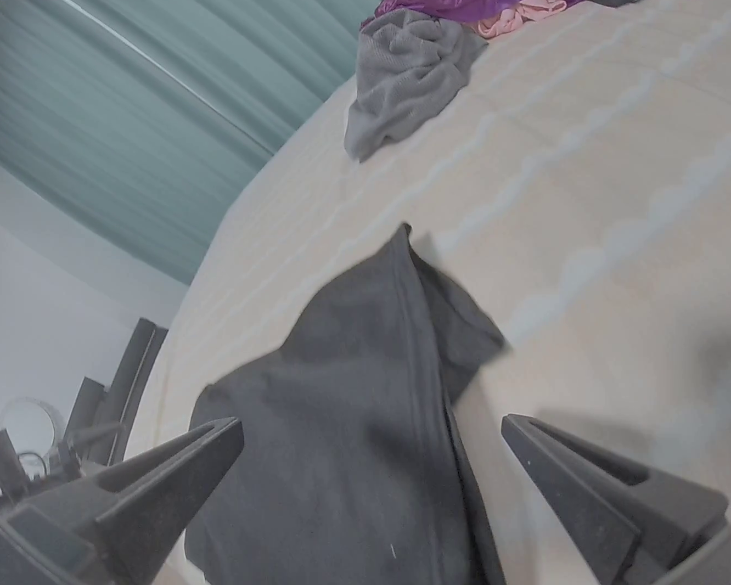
If you measured straight from pixel (x=494, y=139) to pixel (x=548, y=146) with a ruler, what would you get?
Roughly 5 centimetres.
depth of pixel (x=494, y=139) relative to pixel (x=548, y=146), how much more
Roughly 4 centimetres.
What's the depth of pixel (x=359, y=226) in this frame?
Roughly 27 centimetres.
what is distance between pixel (x=359, y=226) and pixel (x=461, y=406)
Roughly 19 centimetres.
How far into the scene is pixel (x=466, y=420), counting from the camera?
Roughly 12 centimetres.
